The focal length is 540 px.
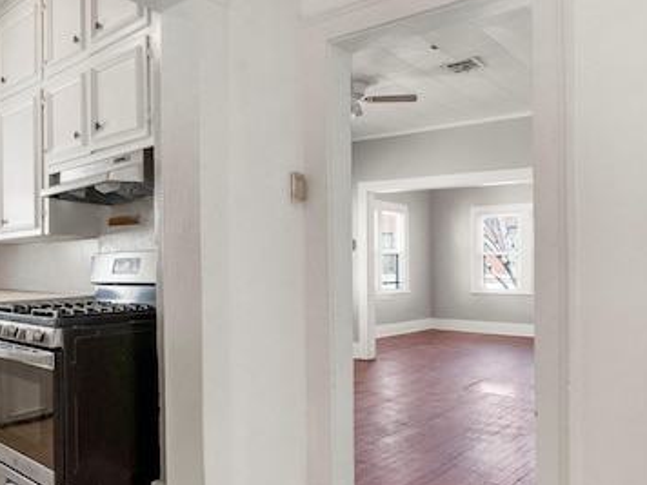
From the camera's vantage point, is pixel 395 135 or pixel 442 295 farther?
pixel 442 295

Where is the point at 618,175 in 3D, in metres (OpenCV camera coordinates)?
(0.84, -0.19, 1.65)

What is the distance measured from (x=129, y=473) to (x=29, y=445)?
17.7 inches

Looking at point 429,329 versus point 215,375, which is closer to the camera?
point 215,375

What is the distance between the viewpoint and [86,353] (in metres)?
2.21

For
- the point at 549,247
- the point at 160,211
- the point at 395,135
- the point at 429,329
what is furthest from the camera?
the point at 429,329

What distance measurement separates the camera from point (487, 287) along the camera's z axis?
927 centimetres

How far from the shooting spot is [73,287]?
3.46 meters

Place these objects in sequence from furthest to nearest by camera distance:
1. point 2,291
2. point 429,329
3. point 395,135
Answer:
point 429,329, point 395,135, point 2,291

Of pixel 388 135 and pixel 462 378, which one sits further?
pixel 388 135

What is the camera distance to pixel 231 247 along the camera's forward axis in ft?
6.35

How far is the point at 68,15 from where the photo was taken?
116 inches

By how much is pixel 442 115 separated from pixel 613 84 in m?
4.48

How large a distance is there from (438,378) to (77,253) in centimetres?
372

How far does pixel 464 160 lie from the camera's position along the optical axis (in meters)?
6.30

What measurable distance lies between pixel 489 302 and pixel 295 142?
7.64 m

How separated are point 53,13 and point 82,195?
1038 millimetres

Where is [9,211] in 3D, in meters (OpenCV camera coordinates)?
(-2.00, -0.20, 3.33)

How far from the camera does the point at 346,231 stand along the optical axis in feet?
7.55

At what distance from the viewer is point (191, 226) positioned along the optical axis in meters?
1.84

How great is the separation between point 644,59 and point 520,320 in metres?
7.77

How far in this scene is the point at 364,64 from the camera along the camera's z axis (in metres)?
4.51

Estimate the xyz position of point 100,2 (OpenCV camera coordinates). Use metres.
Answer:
(-1.14, -1.22, 2.75)
